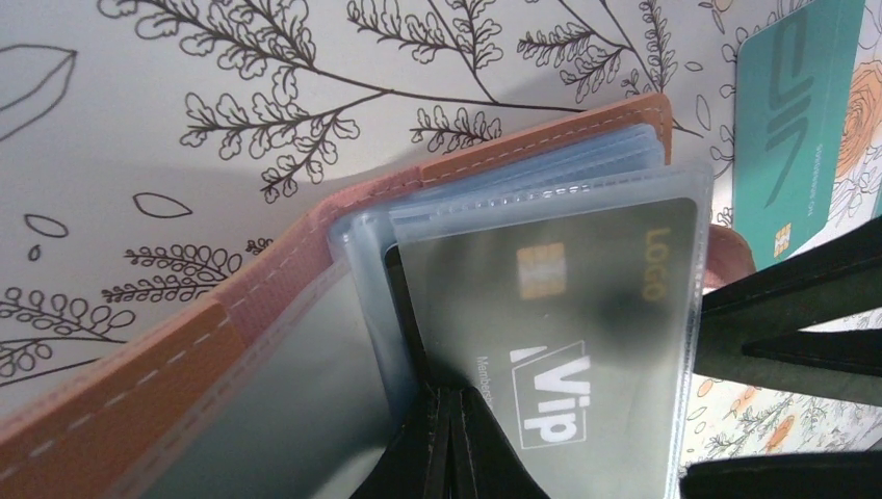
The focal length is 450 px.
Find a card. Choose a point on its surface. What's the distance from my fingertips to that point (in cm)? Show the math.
Where the fingertips would meet: pixel (451, 411), depth ≈ 9.5 cm
Card: pixel (552, 298), depth ≈ 8.3 cm
Ahead = object depth - fingertip depth = 8.3 - 9.5 = -1.2 cm
Right of the fingertips ≈ 1.8 cm
Down from the fingertips ≈ -2.5 cm
Total distance = √(ahead² + right² + down²) = √((-1.2)² + 1.8² + (-2.5)²) = 3.3 cm
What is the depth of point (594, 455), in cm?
10.5
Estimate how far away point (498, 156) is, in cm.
8.4
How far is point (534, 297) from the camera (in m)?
0.083
